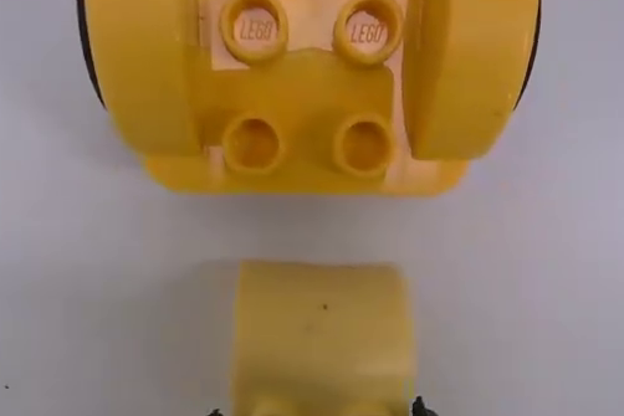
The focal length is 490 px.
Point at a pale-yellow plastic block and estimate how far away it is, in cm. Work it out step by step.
Location: (326, 352)
Edge pixels: (233, 394), (409, 399)
Size in pixels = √((409 - 233)² + (399 - 394)²) = 176 px
Physical size ≈ 3.0 cm
Distance = focal length × physical size / size in pixels = 490 × 3.0 / 176 = 8.4 cm
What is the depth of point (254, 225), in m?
0.097
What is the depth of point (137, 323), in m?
0.101
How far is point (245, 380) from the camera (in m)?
0.080
